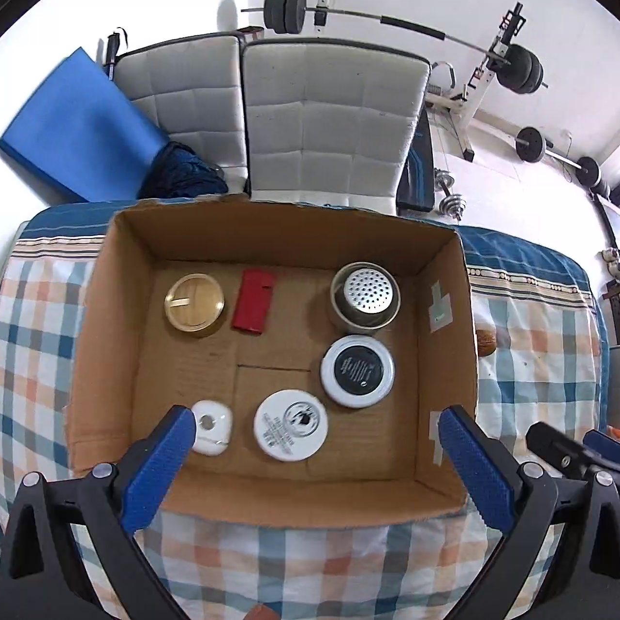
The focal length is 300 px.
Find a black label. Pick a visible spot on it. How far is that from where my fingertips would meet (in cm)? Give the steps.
Where the fingertips would meet: at (315, 397), depth: about 13.1 cm
Black label: at (358, 370), depth: about 28.6 cm
Forward = object depth - fingertip depth = 28.6 - 13.1 = 15.5 cm
Right of the fingertips: about 4.2 cm
Down from the fingertips: about 1.4 cm
Distance = sqrt(forward^2 + right^2 + down^2) = sqrt(15.5^2 + 4.2^2 + 1.4^2) = 16.1 cm
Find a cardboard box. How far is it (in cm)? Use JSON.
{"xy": [376, 470], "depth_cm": 28.4}
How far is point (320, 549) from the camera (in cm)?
25.4
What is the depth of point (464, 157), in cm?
146.2
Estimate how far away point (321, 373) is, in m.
0.285
